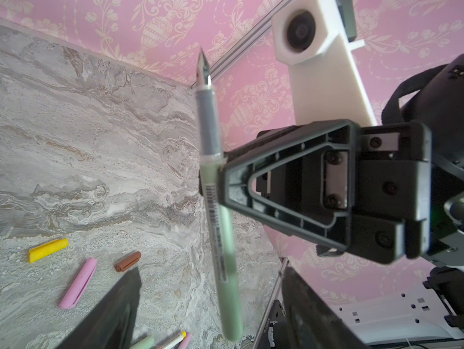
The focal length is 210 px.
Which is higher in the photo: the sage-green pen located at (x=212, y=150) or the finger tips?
The sage-green pen located at (x=212, y=150).
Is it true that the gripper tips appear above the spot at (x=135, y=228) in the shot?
No.
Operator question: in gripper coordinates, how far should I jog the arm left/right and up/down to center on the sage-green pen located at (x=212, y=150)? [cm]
0.1 cm right, 5.2 cm up.
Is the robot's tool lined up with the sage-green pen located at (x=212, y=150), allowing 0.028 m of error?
No.
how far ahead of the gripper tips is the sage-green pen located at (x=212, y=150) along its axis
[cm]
Roughly 1.9 cm.
